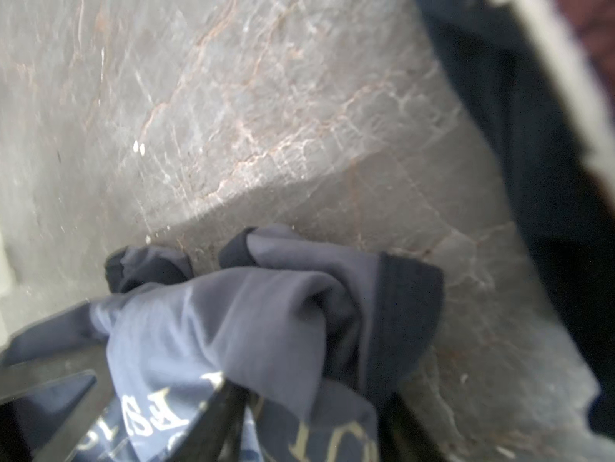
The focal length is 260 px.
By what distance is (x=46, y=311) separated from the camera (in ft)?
1.045

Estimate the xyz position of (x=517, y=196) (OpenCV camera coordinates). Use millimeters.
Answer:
(51, -8, 62)

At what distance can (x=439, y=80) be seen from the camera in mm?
70

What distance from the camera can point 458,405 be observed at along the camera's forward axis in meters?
0.081

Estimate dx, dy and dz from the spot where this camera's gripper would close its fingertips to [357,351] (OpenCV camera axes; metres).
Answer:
(0.016, -0.014, -0.012)

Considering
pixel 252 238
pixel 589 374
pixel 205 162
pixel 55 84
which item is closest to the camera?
pixel 589 374

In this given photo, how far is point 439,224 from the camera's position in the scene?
76 mm

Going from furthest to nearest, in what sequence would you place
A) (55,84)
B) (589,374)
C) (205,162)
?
1. (55,84)
2. (205,162)
3. (589,374)

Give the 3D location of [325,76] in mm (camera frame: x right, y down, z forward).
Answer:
(6, -49, 88)

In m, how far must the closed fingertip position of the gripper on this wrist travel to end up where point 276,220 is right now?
0.057

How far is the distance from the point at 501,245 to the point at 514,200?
0.039 ft

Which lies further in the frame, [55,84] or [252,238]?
[55,84]

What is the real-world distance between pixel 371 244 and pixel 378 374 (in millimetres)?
38

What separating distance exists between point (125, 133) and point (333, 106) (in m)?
0.143

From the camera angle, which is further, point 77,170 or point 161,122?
point 77,170

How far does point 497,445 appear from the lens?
0.253ft

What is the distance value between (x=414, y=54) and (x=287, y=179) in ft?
0.183

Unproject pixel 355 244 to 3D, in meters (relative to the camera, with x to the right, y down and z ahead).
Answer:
(0.017, 0.005, 0.091)

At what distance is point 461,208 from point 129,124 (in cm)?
18.1

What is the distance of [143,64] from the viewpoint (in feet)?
0.460

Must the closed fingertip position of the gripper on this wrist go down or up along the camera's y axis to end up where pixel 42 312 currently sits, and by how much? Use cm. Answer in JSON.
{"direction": "down", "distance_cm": 4.6}

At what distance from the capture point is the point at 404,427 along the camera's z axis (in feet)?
0.215

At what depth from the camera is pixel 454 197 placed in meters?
0.073

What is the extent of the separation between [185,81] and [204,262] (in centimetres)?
8.4

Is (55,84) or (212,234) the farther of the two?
(55,84)

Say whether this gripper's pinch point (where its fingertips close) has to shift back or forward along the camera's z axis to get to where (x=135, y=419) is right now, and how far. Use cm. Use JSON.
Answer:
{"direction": "forward", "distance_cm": 2.1}

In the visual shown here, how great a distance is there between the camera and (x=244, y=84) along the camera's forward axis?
107 mm
